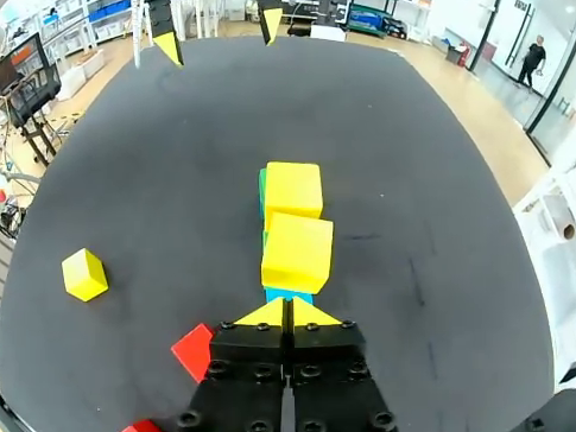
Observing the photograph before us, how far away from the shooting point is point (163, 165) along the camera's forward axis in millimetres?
251

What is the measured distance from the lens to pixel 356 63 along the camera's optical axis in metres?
0.432

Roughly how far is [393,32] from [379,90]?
4034mm

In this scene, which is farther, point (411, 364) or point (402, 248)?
point (402, 248)

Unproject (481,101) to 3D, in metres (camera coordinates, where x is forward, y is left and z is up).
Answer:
(2.129, -2.333, 1.382)

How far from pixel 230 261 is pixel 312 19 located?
3622mm

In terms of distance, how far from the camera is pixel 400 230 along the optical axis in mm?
223

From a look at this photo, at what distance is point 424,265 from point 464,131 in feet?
0.970

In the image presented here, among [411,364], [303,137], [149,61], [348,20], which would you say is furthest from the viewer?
[348,20]

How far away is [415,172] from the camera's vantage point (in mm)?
267

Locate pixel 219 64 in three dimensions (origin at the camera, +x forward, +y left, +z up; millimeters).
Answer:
(391, 130, 278)

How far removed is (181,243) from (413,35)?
4.727 meters

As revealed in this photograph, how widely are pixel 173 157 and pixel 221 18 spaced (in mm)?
3636

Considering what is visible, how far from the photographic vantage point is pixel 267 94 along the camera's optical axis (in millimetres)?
335

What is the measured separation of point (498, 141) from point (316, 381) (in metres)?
2.688

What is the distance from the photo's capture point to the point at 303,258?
111mm

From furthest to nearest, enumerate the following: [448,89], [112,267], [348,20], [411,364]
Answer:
[348,20], [448,89], [112,267], [411,364]

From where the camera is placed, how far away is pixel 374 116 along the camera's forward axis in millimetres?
323

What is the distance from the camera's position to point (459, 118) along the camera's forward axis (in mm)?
1795

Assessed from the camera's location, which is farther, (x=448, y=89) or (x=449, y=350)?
(x=448, y=89)

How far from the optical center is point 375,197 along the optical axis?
9.55 inches

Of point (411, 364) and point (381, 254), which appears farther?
point (381, 254)

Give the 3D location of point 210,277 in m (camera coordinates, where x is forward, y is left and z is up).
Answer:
(0.191, 0.062, -0.049)
